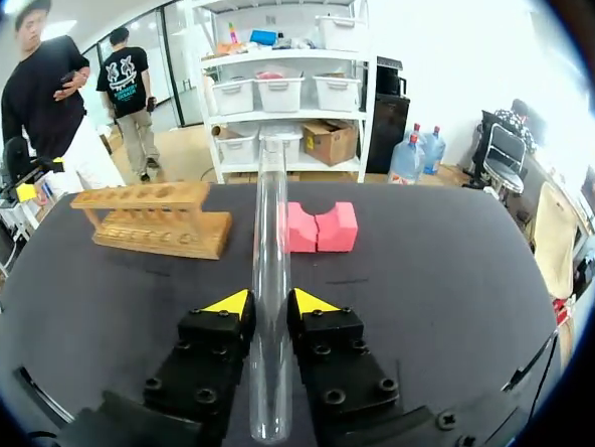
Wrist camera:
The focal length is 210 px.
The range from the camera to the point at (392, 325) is 176 mm.
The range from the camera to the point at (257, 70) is 1050 mm.
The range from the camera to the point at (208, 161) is 2019 mm.
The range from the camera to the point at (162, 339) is 154 mm.
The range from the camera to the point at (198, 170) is 1888 mm.
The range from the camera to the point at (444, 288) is 199 mm.
